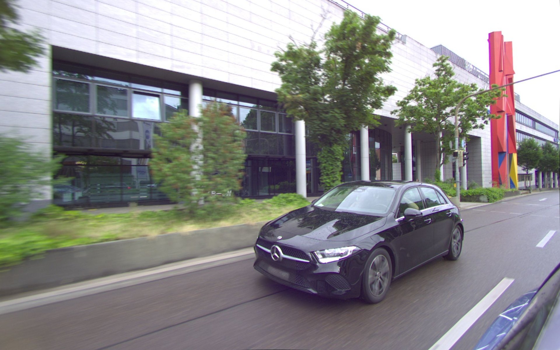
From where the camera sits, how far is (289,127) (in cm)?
2330

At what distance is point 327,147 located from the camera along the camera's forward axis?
1277cm

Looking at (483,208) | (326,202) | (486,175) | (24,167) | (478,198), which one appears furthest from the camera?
(486,175)

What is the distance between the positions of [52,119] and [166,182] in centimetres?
859

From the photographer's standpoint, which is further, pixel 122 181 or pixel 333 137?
pixel 122 181

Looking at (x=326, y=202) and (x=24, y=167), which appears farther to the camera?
(x=24, y=167)

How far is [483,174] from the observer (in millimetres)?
40854

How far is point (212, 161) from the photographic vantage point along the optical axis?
7.54 metres

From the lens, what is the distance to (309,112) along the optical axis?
11.7 m

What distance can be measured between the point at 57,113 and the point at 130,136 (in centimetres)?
289

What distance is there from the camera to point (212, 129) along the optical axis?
7.62 m

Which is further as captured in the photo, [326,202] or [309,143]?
[309,143]

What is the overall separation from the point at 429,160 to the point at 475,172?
6.39 meters

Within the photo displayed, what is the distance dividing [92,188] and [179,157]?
1066 cm

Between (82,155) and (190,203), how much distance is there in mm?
9895

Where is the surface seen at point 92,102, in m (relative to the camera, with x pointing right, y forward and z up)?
(-8.15, 12.80, 2.94)

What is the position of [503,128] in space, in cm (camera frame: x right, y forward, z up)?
(2287, 2910, 421)

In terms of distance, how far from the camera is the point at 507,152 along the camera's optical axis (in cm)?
2915

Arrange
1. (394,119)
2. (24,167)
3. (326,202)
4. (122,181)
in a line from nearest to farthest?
(326,202) < (24,167) < (122,181) < (394,119)

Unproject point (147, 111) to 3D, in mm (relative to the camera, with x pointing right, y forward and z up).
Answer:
(-6482, 14573, 2923)

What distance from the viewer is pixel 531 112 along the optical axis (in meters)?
59.2

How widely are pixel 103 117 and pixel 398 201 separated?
1329 cm

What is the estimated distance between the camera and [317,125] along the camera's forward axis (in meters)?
11.6
